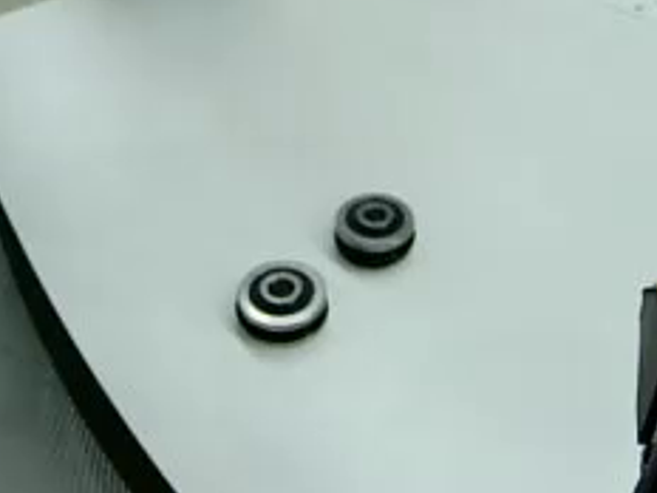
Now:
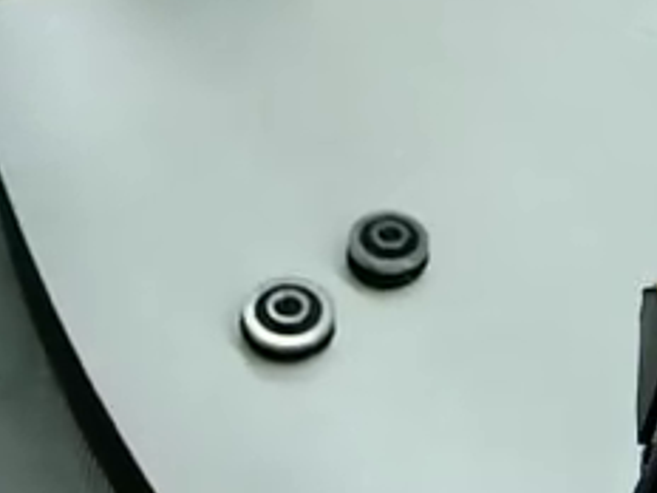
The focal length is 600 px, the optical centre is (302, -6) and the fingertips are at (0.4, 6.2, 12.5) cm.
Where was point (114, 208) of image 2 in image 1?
[106, 211]
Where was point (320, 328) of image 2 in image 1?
[313, 308]
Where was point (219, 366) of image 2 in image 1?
[216, 349]
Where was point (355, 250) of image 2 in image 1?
[342, 232]
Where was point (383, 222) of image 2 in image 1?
[368, 204]
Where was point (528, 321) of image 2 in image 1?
[516, 293]
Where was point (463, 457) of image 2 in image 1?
[461, 427]
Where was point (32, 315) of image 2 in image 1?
[34, 322]
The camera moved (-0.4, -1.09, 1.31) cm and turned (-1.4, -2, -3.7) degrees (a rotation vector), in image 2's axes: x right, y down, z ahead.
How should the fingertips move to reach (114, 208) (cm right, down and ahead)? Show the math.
Match in image 1: (106, 211)
Lens distortion: large, but it mostly cancels out here
Corrected for the turn = (106, 211) rotated by (1.4, 2, 3.7) degrees = (118, 180)
Parallax in y = 180 − 208 = -28 px
Pixels from centre = 180 − (-6) = 186 px
Depth = (focal length × move down − pixels from centre × move ahead) / parallax = (600 × (-1.09) − 186 × 1.31) / (-28) = (-654 − 243.66) / (-28) = -897.66 / (-28) = 32.1 cm
Right of the camera ≈ -10.9 cm
Down from the camera ≈ 12.4 cm
From the fingertips = (right, down, depth) − fingertips = (-10.9, 12.4, 32.1) − (0.4, 6.2, 12.5) = (-11.3, 6.2, 19.6) cm
Between the fingers? no
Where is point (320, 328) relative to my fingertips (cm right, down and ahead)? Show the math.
Match in image 1: (313, 308)
Lens distortion: too large to triangulate
Depth by eye ≈ 23.5 cm
Right of the camera ≈ 0.8 cm
Down from the camera ≈ 14.7 cm
From the fingertips = (right, down, depth) − fingertips = (0.8, 14.7, 23.5) − (0.4, 6.2, 12.5) = (0.4, 8.5, 11.0) cm
Between the fingers? no
